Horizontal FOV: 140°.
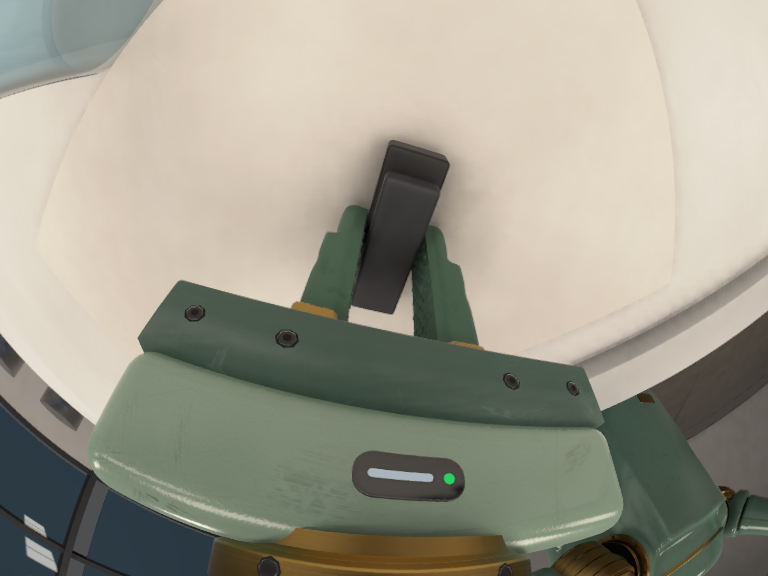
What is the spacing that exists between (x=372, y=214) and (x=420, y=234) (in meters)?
0.023

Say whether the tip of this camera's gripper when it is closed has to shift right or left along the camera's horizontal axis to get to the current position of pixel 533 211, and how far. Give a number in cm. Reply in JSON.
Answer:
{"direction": "right", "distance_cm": 7.0}

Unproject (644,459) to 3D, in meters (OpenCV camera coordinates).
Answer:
(0.422, 0.278, 0.328)

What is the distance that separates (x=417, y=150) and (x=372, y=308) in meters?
0.075

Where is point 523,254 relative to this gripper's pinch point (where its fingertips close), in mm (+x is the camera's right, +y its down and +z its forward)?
(71, 9, 4)

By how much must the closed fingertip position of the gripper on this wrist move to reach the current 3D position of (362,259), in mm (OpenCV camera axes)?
(-12, 15, -17)

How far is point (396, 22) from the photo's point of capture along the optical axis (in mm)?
91

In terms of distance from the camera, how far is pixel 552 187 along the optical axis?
130 millimetres

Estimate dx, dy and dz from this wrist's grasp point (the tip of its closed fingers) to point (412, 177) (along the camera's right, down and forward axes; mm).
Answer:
(8, -17, -33)

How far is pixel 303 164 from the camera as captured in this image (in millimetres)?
130

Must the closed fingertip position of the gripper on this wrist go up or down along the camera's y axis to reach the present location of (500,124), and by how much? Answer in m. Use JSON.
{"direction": "up", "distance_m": 0.043}

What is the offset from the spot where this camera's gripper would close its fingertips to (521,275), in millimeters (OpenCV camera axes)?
(73, 20, 12)

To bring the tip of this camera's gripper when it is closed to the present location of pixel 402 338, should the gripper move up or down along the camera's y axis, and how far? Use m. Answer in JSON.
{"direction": "down", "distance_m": 0.038}

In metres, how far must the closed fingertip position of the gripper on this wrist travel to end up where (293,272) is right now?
0.058

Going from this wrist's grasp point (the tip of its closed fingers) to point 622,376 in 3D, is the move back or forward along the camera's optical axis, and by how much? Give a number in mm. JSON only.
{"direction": "forward", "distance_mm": 63}

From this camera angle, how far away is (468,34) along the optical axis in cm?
9.2

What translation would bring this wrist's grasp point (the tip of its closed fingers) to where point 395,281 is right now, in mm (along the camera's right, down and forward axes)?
(2, 24, -12)

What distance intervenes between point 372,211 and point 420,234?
0.075 feet

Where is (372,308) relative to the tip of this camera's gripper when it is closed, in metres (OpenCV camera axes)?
(-0.009, 0.036, -0.001)

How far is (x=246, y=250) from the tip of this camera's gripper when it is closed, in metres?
0.079
